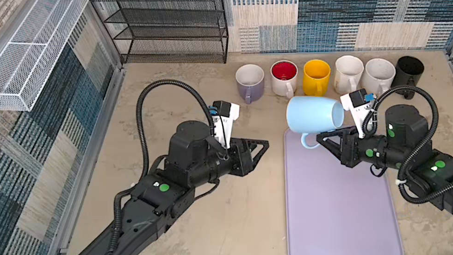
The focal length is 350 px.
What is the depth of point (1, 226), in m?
0.735
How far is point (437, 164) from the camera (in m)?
0.590
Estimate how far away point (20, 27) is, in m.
0.751
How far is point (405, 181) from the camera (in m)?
0.600
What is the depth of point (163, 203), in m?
0.548
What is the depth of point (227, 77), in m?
1.169
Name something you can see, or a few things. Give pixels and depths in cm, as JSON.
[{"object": "black mug", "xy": [409, 68], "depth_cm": 107.0}, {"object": "white wire mesh basket", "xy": [15, 82], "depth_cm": 71.3}, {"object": "black wire shelf rack", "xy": [155, 10], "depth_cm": 112.4}]
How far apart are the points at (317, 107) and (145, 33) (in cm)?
72.6
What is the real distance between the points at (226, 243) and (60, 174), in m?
0.480
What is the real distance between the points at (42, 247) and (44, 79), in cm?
43.5
